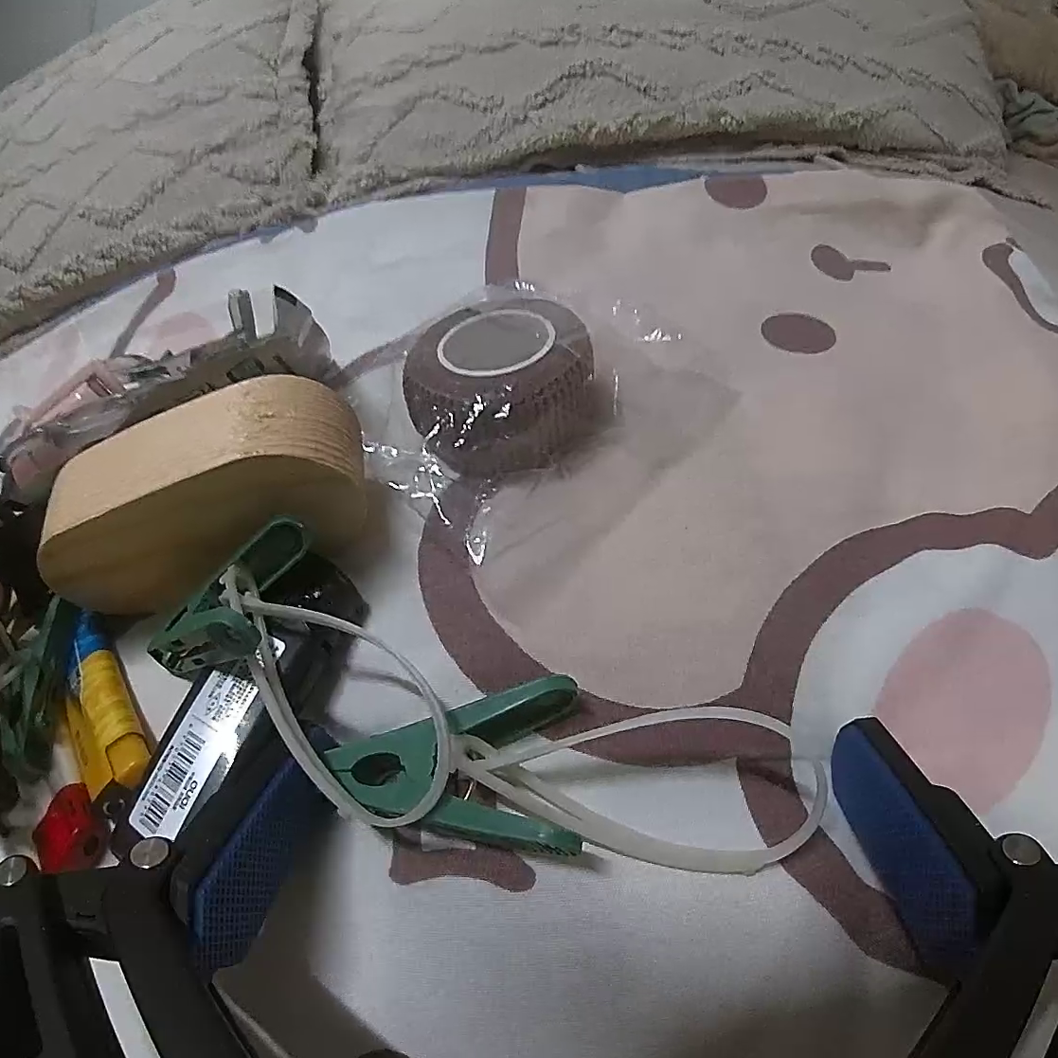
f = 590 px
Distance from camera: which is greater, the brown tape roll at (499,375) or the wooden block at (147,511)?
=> the brown tape roll
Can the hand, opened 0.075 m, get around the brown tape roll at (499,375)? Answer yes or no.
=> yes
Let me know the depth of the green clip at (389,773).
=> 9.4 cm
